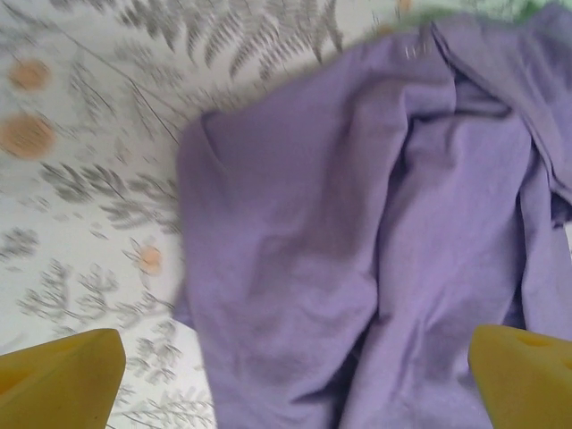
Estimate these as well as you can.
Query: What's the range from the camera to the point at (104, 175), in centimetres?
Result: ~21.8 centimetres
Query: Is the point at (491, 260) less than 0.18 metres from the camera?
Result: no
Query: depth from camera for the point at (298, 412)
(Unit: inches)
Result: ~7.9 inches
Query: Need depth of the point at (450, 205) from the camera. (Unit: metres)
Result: ~0.225 metres
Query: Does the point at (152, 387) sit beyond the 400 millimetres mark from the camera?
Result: no
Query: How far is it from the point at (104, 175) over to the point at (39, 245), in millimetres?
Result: ~55 millimetres
